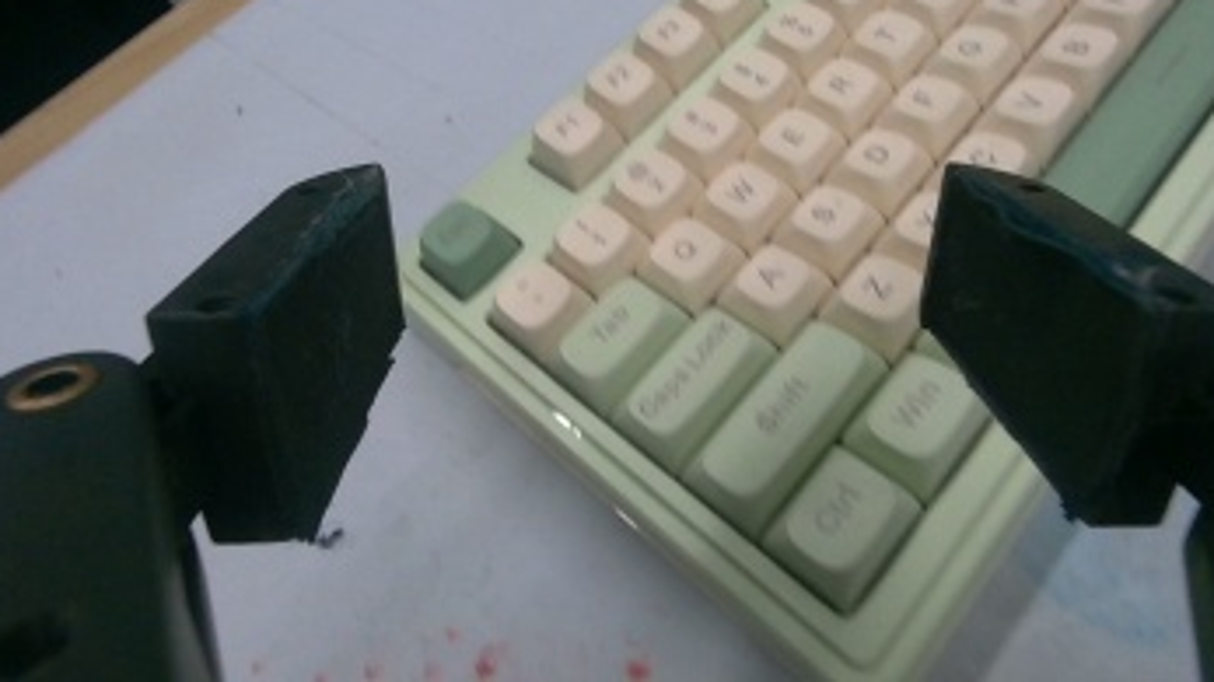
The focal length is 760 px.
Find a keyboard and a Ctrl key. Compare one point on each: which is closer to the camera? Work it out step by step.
Keyboard: at (1061, 12), depth ≈ 17.9 cm
Ctrl key: at (848, 519), depth ≈ 12.4 cm
Compare the depths: 12.4 < 17.9
Closer: Ctrl key
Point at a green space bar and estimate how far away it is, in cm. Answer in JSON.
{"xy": [1149, 113], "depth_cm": 15.2}
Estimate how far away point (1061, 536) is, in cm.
13.9
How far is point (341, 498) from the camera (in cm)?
18.8
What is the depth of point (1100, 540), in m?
0.137
